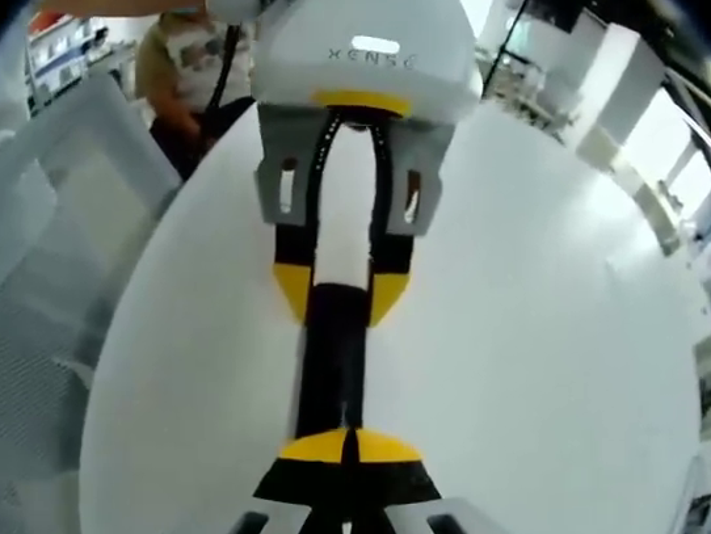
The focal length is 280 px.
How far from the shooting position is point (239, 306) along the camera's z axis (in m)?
0.18

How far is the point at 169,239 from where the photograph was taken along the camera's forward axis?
0.661 feet

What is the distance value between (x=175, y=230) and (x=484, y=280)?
11.01 inches

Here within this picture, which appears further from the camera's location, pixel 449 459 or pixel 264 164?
pixel 449 459

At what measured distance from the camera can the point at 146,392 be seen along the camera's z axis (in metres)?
0.13

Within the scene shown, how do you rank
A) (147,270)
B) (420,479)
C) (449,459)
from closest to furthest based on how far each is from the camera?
1. (420,479)
2. (449,459)
3. (147,270)

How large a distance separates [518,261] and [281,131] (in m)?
0.25

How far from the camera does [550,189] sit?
36.9cm

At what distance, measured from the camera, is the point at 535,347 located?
20.4cm

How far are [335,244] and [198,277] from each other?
4.39 inches

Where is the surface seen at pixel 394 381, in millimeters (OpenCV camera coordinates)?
(26, 75, 172)

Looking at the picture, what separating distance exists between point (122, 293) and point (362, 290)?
196mm

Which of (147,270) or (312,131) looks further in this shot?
(147,270)

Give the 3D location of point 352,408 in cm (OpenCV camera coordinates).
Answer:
(-0.1, 8.1, 14.5)

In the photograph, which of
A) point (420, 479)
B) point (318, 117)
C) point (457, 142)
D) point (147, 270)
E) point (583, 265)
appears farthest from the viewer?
point (457, 142)

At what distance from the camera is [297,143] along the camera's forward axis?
118 millimetres

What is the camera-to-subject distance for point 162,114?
0.64 m

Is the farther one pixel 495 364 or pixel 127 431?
pixel 495 364

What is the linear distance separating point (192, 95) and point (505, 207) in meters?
0.95

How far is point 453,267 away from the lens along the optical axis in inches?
9.16

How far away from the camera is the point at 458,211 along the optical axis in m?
0.28

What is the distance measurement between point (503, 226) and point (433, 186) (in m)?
0.20

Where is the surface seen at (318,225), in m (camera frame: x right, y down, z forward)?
(-0.020, -0.022, 0.145)
